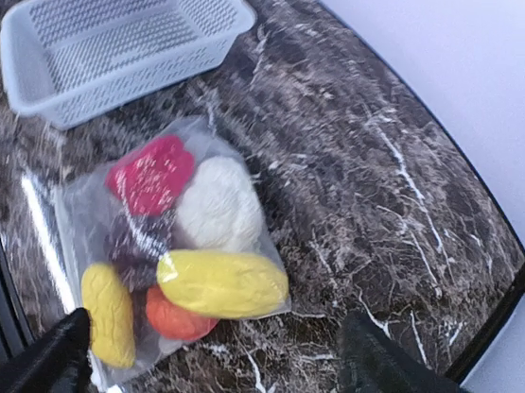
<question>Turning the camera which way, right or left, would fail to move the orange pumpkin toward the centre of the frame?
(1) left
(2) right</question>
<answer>(2)</answer>
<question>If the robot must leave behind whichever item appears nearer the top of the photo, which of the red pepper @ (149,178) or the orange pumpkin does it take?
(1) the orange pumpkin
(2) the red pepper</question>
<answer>(1)</answer>
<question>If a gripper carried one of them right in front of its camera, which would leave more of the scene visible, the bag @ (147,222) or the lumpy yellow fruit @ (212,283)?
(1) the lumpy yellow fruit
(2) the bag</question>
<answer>(1)</answer>
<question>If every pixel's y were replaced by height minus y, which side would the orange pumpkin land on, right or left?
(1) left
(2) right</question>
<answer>(1)</answer>
